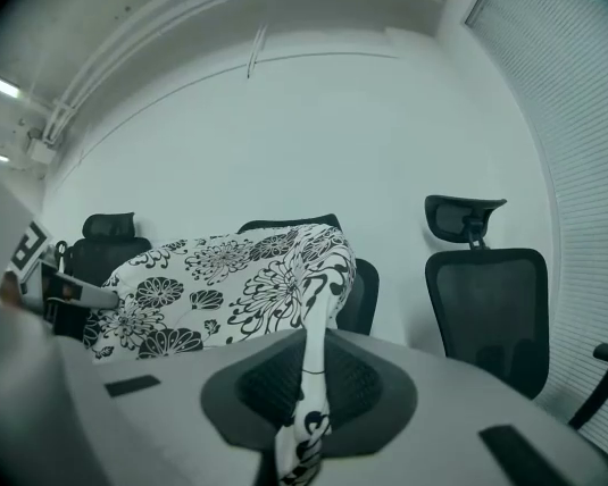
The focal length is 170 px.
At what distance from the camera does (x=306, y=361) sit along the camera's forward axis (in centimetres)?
8.9

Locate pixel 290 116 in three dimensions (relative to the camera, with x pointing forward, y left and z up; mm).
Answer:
(310, 32, 260)

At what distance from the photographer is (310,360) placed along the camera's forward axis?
89mm

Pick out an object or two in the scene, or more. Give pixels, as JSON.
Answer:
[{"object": "cushion", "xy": [228, 281]}]

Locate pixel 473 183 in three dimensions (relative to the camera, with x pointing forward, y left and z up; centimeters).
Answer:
(24.2, -33.3, 12.3)

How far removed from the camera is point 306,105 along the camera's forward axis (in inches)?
11.80

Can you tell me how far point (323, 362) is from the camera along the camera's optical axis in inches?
3.43

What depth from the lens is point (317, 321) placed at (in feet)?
0.325

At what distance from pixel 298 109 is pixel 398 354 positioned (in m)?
0.410

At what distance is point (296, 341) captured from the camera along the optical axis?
0.282 feet

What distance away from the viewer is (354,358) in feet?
0.225

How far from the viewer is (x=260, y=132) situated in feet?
1.074
